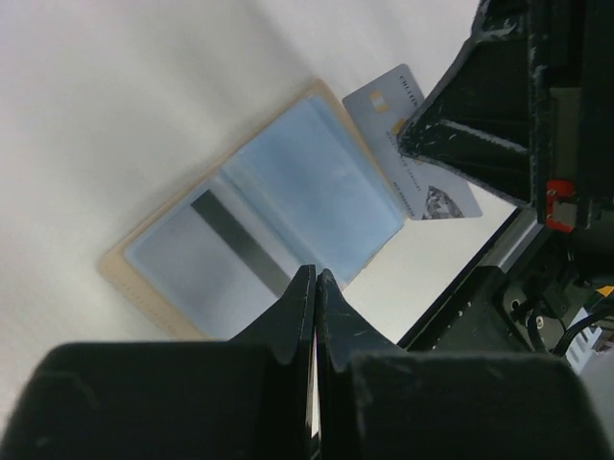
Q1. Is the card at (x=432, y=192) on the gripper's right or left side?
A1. right

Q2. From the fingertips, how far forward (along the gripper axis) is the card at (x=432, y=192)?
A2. 66 mm

